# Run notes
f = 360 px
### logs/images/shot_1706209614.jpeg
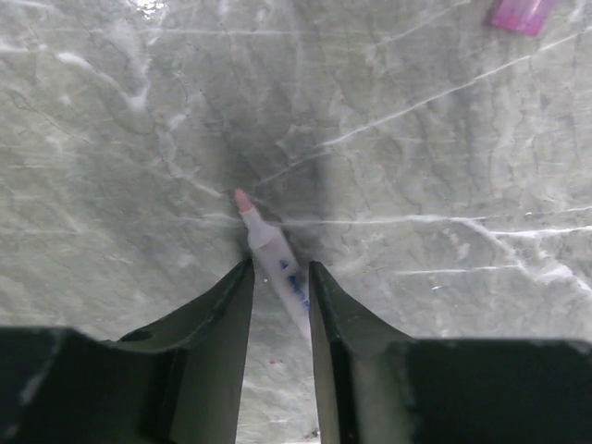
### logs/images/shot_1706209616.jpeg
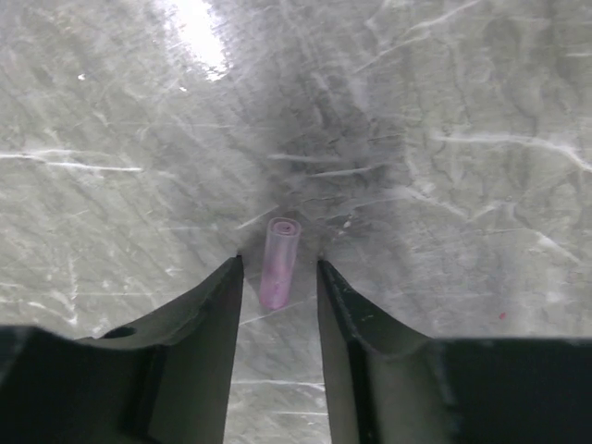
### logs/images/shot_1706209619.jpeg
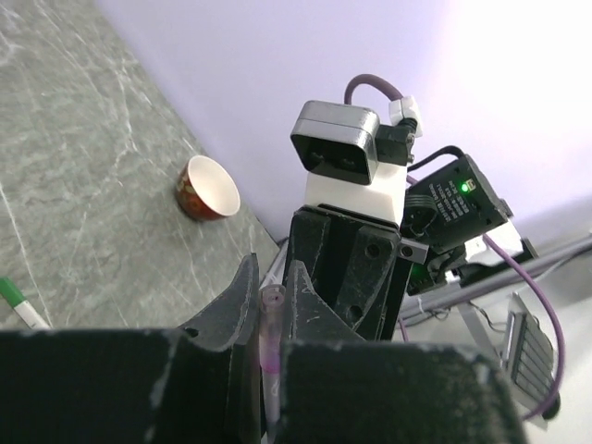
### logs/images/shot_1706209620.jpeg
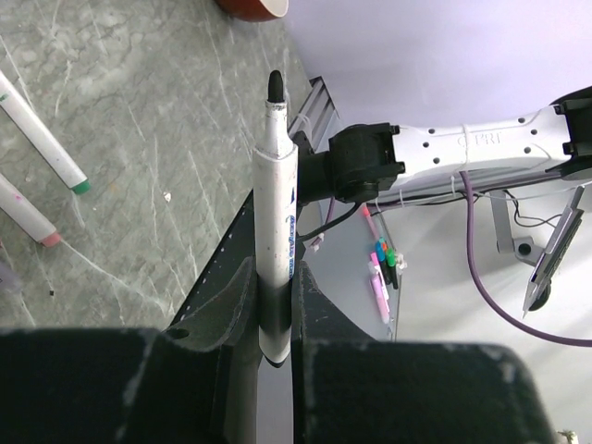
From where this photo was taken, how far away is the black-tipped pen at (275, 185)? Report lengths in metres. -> Maybe 0.097 meters.
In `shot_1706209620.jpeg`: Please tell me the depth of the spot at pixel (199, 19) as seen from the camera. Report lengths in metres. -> Its depth is about 0.397 meters.
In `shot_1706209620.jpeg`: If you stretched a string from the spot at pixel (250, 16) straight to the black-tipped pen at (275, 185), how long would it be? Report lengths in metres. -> Straight line: 0.407 meters.
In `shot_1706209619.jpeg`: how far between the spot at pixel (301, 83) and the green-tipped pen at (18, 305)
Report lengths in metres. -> Looks like 0.584 meters.
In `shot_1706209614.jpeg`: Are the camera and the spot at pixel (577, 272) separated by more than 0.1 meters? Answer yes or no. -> yes
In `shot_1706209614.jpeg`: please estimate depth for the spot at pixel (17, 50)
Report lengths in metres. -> Around 0.096 meters.
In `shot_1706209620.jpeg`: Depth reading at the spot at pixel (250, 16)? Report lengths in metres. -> I'd estimate 0.425 meters.
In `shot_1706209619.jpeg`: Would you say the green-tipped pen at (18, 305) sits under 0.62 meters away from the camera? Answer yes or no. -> yes
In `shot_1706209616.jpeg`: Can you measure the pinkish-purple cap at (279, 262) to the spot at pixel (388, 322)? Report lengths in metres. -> Just about 0.067 meters.
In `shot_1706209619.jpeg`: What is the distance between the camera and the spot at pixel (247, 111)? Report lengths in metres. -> It's 0.760 meters away.
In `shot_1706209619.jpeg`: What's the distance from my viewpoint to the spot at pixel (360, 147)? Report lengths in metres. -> 0.173 meters from the camera.
